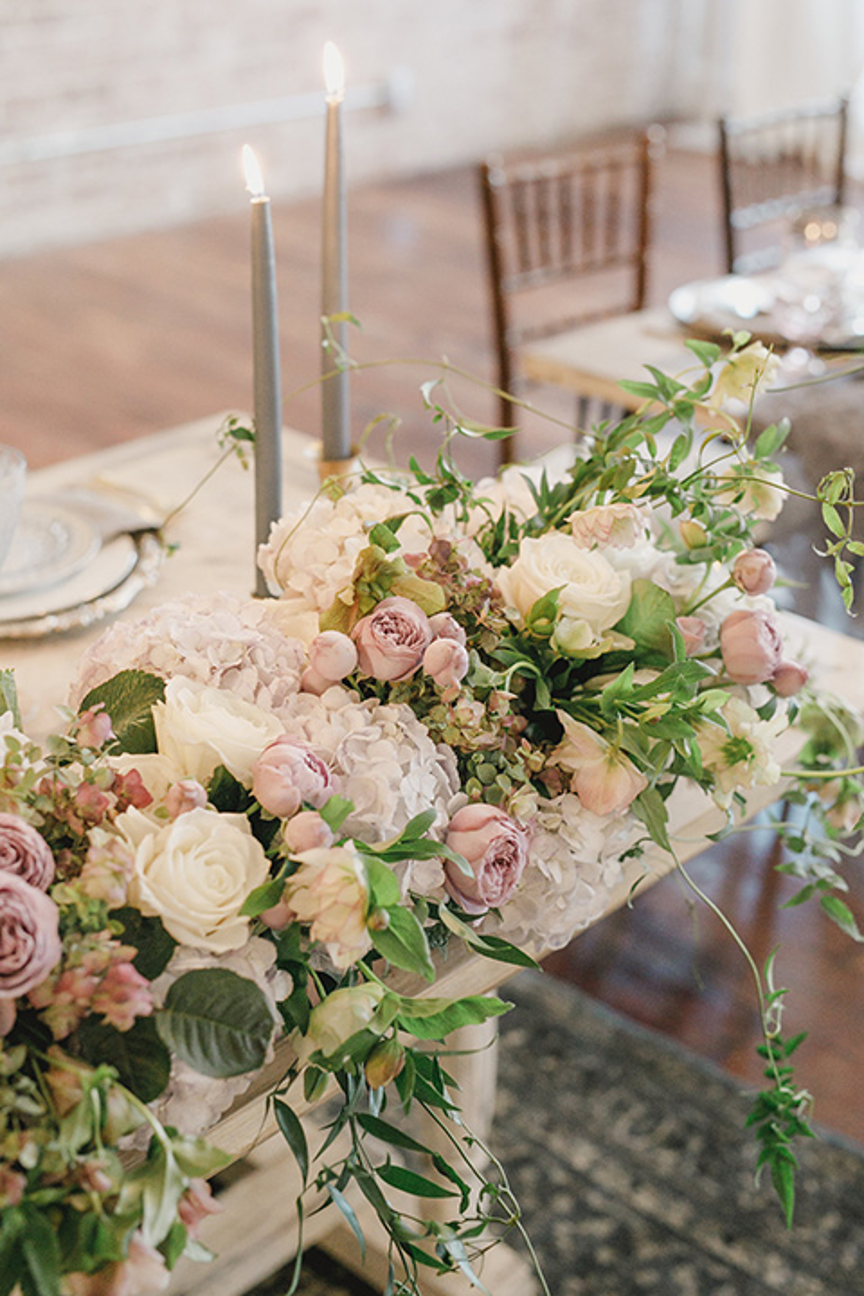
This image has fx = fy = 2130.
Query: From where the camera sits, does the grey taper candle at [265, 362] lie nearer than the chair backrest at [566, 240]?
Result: yes
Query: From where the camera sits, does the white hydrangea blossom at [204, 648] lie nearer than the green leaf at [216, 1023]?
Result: no
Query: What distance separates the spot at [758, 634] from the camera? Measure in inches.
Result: 50.6 inches
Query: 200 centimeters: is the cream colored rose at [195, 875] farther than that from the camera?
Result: no
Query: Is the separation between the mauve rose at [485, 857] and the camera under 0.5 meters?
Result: no
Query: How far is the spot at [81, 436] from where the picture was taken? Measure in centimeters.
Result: 393.7 centimeters
